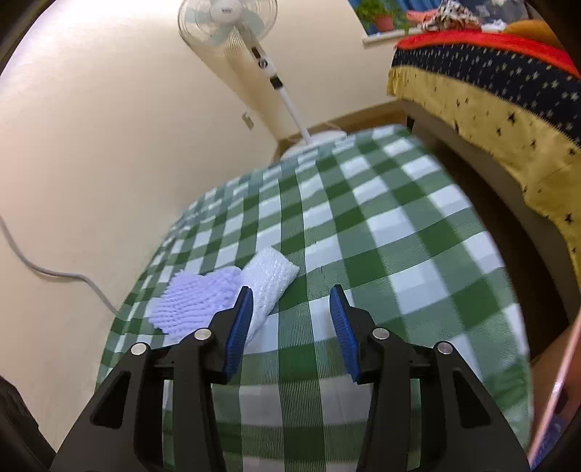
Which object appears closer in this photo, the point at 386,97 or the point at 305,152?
the point at 305,152

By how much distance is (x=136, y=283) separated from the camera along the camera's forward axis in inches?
13.03

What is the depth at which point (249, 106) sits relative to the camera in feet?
3.483

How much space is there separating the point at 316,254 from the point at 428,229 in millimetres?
95

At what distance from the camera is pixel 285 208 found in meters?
0.268

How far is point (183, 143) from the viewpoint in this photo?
1.794ft

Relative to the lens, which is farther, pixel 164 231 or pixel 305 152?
pixel 164 231

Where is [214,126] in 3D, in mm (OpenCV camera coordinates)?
(-277, -414, 715)

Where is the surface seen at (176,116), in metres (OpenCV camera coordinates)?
(-0.340, -0.367, 0.534)

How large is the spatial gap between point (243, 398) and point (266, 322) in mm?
65

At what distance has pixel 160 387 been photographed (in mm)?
60

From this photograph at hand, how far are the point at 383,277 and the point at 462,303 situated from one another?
5.9 cm

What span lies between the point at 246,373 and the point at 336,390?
70 millimetres

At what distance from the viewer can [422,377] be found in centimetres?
6.3

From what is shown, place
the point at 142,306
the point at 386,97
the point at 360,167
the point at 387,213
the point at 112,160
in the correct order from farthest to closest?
the point at 386,97 → the point at 112,160 → the point at 142,306 → the point at 360,167 → the point at 387,213

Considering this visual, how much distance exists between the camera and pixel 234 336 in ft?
0.265

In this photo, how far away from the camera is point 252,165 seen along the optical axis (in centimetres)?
92.1

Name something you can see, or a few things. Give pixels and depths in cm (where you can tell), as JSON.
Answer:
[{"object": "bed", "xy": [508, 109]}, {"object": "sleeve", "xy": [266, 277], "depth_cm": 17.8}]
